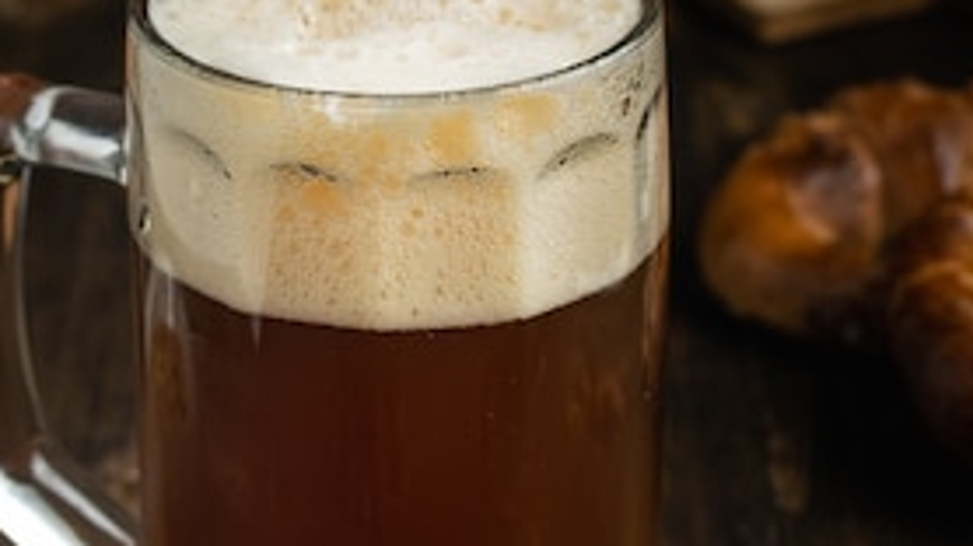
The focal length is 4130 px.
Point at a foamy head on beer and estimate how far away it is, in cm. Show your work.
Pixel: (397, 120)
Edges: (138, 113), (663, 120)
Size in pixels = sqrt((663 - 138)^2 + (120 - 113)^2) = 525 px
Actual size: about 7.9 cm
Distance from the camera = focal length * actual size / size in pixels = 4130 * 7.9 / 525 = 62.1 cm
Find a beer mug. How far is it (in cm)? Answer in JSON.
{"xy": [355, 400], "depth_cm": 61.9}
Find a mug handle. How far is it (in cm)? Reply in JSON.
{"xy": [1, 341], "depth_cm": 68.7}
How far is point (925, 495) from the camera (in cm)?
79.0
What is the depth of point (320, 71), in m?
0.615
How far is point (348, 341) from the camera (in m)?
0.615
